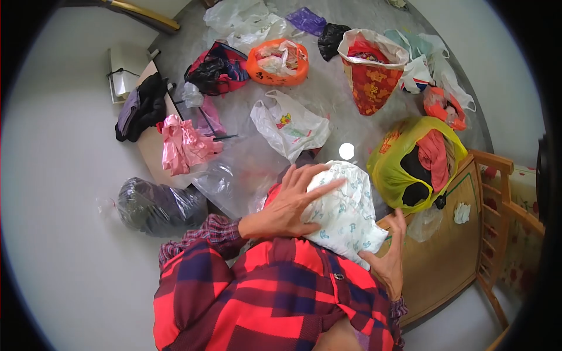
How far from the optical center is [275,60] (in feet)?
2.82

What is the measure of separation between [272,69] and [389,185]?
0.86 m

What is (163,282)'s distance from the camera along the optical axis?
0.20 metres

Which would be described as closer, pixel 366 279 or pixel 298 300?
pixel 298 300

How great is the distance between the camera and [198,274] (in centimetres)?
18.5

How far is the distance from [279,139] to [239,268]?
825 mm

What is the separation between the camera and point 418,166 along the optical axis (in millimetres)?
613

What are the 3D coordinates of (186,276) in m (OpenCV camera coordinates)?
(-0.105, 0.115, 0.177)

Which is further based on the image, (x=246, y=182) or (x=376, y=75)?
(x=246, y=182)

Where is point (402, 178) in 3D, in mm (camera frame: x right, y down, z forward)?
(520, -7, 600)

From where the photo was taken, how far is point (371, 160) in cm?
103.1

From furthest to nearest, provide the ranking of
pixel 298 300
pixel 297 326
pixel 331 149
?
pixel 331 149
pixel 298 300
pixel 297 326

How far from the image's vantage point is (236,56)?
42.33 inches

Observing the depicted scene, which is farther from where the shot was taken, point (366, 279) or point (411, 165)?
point (411, 165)

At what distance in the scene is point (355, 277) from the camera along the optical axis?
0.738 feet

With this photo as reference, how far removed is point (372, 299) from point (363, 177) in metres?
0.32

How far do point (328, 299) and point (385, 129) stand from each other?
46.47 inches

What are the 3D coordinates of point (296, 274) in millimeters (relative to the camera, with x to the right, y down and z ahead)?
(27, 112, 196)

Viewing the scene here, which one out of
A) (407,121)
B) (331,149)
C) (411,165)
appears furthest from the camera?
(331,149)

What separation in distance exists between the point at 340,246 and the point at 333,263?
0.178 feet

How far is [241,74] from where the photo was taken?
42.36 inches

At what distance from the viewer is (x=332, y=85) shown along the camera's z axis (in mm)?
1025

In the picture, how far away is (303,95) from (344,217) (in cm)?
99.6
